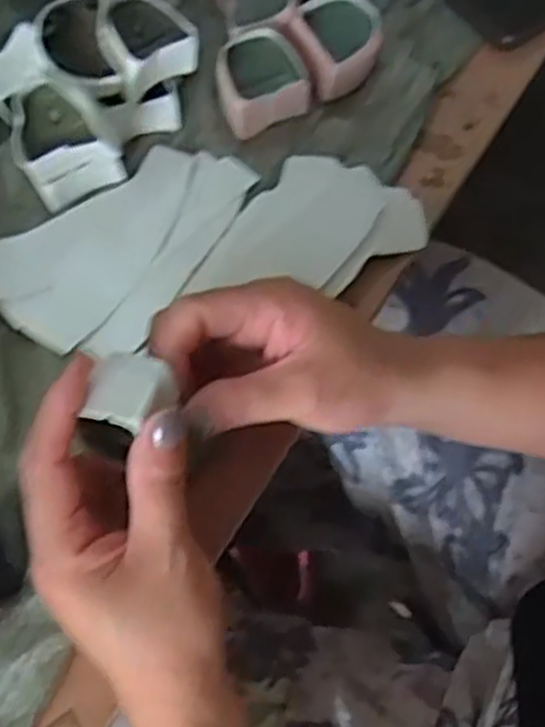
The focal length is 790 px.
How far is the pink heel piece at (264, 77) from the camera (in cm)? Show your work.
Opposite edges: (236, 28), (279, 124)
True span ≈ 6.0 cm
Span in pixels = √((279 - 236)² + (124 - 28)²) = 105 px
Distance from the camera = focal length × true span / span in pixels = 790 × 6.0 / 105 = 45.1 cm
